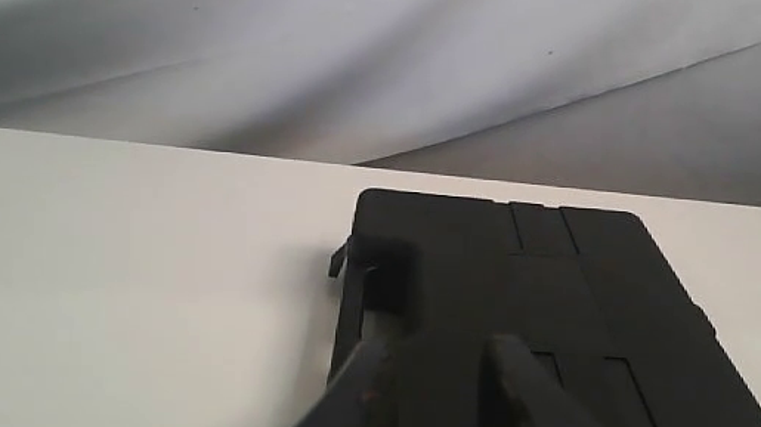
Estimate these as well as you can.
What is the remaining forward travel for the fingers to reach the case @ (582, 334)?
233 mm
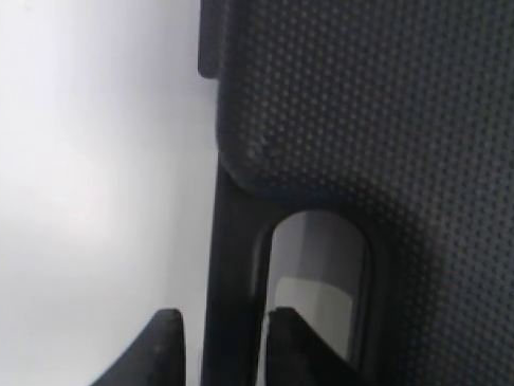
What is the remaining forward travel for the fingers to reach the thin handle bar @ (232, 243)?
11 mm
